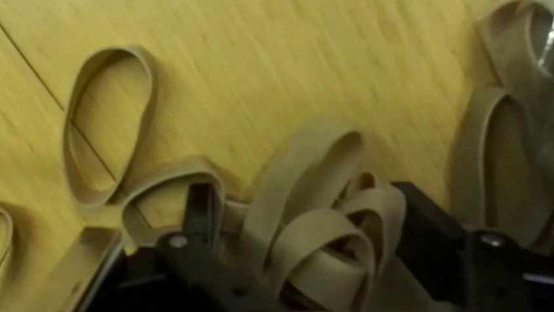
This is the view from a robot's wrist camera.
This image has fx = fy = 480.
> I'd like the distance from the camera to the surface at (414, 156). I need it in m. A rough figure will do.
About 0.17m from the camera.
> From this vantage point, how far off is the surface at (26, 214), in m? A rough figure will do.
About 0.16m from the camera.
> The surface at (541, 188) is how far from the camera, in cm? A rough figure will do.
It's about 16cm away.
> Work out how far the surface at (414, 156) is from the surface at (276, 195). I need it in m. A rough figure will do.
0.05m
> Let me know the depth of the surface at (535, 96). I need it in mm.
Somewhere near 142mm.
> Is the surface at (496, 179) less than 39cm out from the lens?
yes
